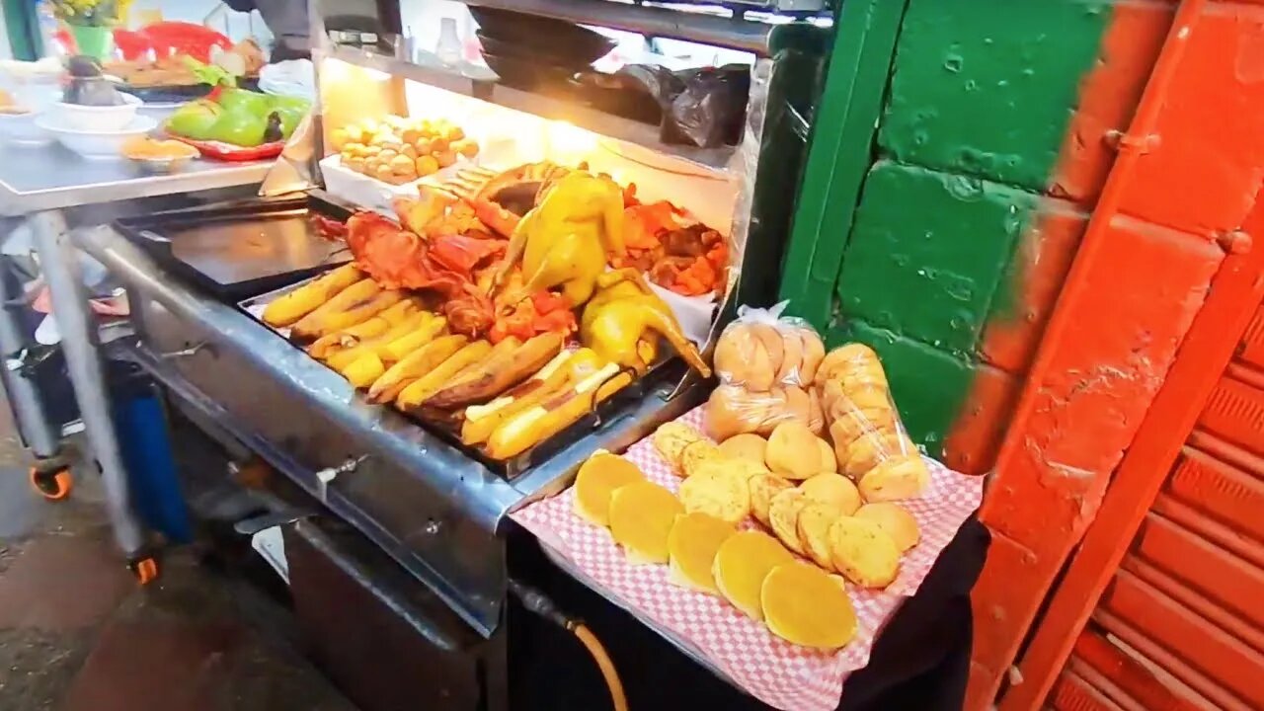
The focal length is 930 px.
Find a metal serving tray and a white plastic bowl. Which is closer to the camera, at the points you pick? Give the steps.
Metal serving tray: at (533, 454), depth ~ 118.7 cm
White plastic bowl: at (95, 137), depth ~ 185.0 cm
Compare the depths: 118.7 < 185.0
Closer to the camera: metal serving tray
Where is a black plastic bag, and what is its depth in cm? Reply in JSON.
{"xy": [698, 103], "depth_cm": 130.9}
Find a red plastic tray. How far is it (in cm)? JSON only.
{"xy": [234, 149], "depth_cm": 192.8}
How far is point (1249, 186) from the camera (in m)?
1.047
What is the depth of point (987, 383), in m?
1.275
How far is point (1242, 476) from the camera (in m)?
1.176
